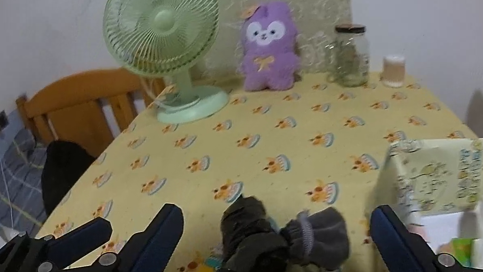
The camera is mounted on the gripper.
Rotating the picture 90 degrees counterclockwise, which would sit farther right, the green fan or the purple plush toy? the purple plush toy
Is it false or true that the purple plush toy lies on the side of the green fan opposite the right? false
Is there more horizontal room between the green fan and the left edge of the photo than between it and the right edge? no
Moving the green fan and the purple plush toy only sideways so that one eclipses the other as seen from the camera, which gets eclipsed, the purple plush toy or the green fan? the purple plush toy
